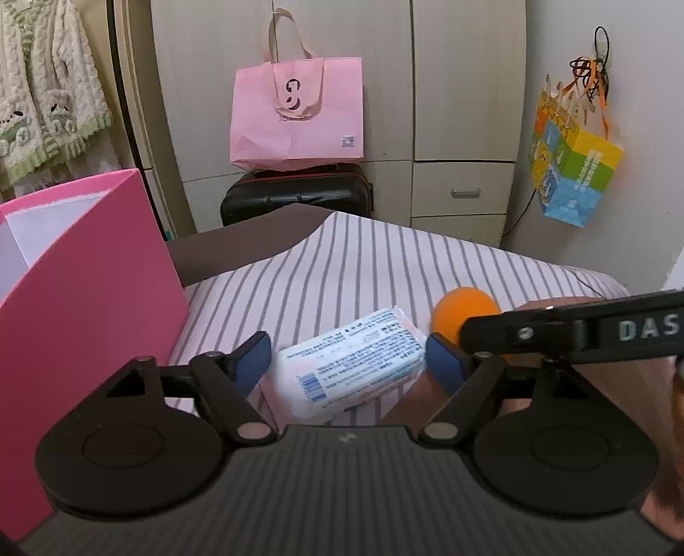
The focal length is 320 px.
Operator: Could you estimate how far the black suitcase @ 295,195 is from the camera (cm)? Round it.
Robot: 69 centimetres
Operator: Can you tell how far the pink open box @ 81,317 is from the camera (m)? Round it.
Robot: 0.10 metres
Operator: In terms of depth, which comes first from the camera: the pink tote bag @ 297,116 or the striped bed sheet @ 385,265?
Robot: the striped bed sheet
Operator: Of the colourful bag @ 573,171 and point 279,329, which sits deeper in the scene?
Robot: the colourful bag @ 573,171
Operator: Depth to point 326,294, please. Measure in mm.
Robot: 221 millimetres
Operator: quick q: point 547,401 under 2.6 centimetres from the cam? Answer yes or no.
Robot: no
